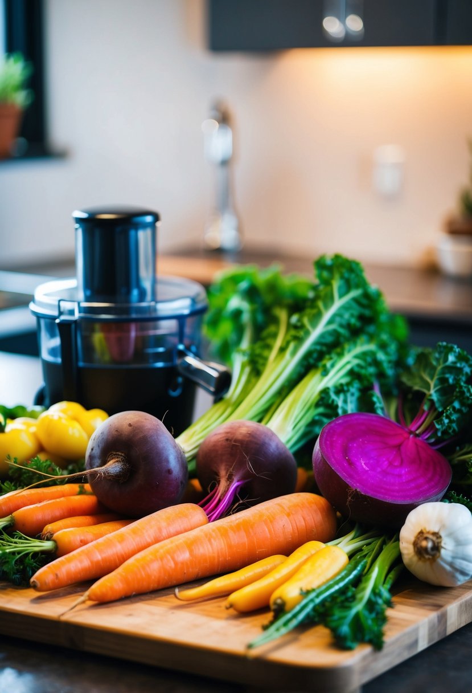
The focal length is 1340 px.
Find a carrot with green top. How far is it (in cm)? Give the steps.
Pixel: (222, 547)
Opposite edges: (83, 596), (332, 507)
Size in the image = √((332 − 83)² + (596 − 507)²) = 264 px
Actual size ≈ 19.6 cm
Distance from the camera = focal length × actual size / size in the image = 1340 × 19.6 / 264 = 99.5 cm
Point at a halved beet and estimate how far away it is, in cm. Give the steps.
Pixel: (376, 468)
Opposite edges: (314, 451), (446, 489)
Size in the image = √((446 − 314)² + (489 − 451)²) = 137 px
Actual size ≈ 10.4 cm
Distance from the camera = focal length × actual size / size in the image = 1340 × 10.4 / 137 = 101.7 cm
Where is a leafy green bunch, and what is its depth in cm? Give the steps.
Pixel: (295, 348)
Opposite edges: (177, 439), (382, 298)
Size in the image = √((382 − 177)² + (439 − 298)²) = 249 px
Actual size ≈ 22.9 cm
Distance from the camera = focal length × actual size / size in the image = 1340 × 22.9 / 249 = 123.2 cm
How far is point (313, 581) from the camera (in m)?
0.917
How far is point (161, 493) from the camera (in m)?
1.005
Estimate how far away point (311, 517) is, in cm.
101.0
